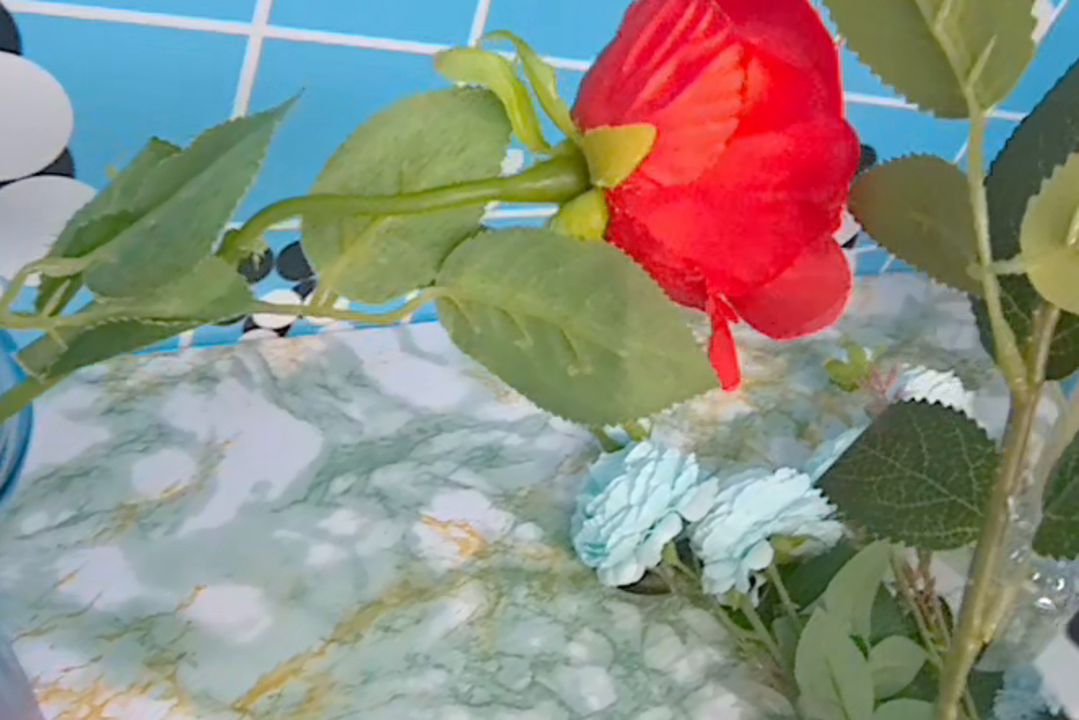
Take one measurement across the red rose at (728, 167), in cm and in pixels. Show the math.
Actual size ≈ 5.0 cm
Opposite edges: (607, 201), (855, 132)
Size in the image = √((855 − 607)² + (201 − 132)²) = 257 px
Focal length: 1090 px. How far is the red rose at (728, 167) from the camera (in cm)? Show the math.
Depth = focal length × actual size ÷ size in the image = 1090 × 5.0 ÷ 257 = 21.2 cm
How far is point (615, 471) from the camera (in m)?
0.559
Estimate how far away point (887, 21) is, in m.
0.188
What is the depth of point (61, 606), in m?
0.448
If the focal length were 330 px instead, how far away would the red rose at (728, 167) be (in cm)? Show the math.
Depth = focal length × actual size ÷ size in the image = 330 × 5.0 ÷ 257 = 6.4 cm
